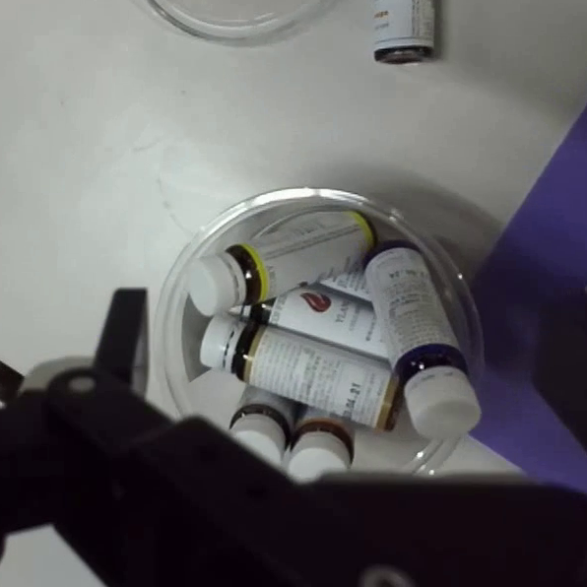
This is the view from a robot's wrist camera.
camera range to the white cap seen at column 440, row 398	23.1 centimetres
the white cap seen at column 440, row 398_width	2.1 centimetres
